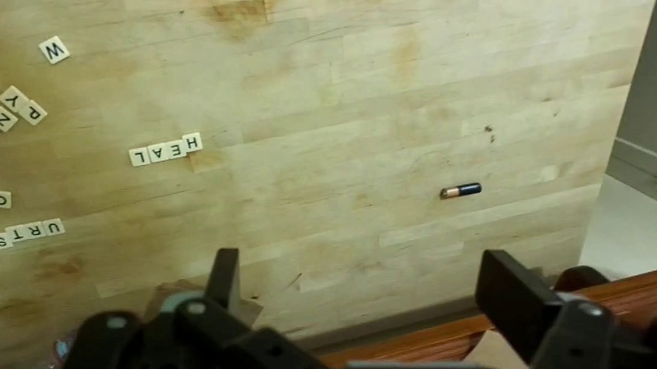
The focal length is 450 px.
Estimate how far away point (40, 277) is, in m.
0.52
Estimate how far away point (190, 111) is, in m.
0.46
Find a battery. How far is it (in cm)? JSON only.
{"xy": [461, 191], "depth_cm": 57.5}
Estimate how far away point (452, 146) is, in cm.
54.3
